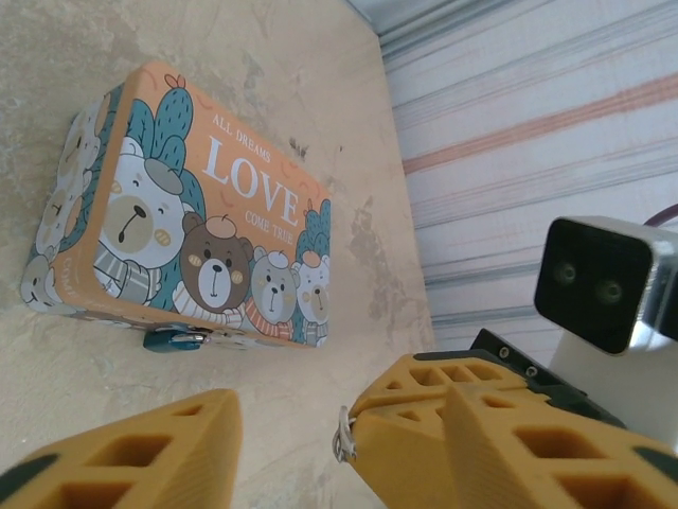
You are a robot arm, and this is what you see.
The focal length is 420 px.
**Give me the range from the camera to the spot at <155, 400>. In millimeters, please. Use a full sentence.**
The estimated depth of the spot at <155, 400> from the camera is 259 millimeters.

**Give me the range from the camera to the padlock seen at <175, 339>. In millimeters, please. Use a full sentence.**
The estimated depth of the padlock seen at <175, 339> from the camera is 248 millimeters.

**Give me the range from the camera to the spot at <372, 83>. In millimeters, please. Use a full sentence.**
The estimated depth of the spot at <372, 83> from the camera is 677 millimeters.

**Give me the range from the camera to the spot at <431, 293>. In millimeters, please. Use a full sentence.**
The estimated depth of the spot at <431, 293> from the camera is 782 millimeters.

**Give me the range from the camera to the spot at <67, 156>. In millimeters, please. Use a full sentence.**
The estimated depth of the spot at <67, 156> from the camera is 229 millimeters.

